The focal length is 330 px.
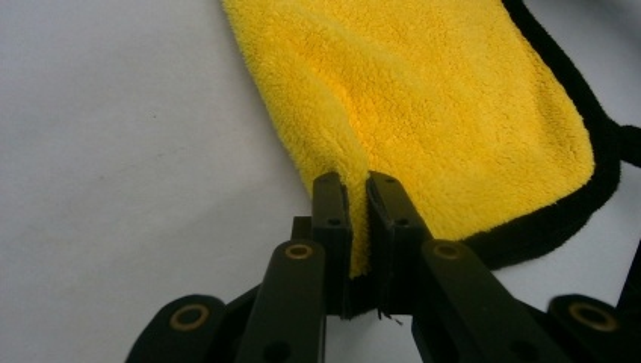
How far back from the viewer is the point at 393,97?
0.122 metres

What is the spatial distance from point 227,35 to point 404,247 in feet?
0.385

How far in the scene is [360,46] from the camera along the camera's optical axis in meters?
0.127

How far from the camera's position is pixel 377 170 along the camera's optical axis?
0.350 ft

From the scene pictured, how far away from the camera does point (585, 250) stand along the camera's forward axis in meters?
0.142

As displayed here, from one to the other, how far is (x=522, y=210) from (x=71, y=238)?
0.152m

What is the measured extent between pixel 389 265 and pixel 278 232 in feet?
0.163

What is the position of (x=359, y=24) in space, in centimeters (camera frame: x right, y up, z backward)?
(1.6, 6.7, -14.0)

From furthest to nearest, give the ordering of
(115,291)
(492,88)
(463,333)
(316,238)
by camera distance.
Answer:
(492,88)
(115,291)
(316,238)
(463,333)

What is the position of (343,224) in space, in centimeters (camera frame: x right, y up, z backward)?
(0.5, -1.0, -7.4)

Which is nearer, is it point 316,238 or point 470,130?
point 316,238

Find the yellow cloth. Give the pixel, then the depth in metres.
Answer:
(440, 114), 0.130 metres

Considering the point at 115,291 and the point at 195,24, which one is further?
the point at 195,24

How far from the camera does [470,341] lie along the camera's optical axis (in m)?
0.049

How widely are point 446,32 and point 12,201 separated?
18.5cm

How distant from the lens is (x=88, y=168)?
0.107 m

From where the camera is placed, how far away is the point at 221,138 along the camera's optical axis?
4.81 inches

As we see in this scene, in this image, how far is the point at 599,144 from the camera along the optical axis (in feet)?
0.524
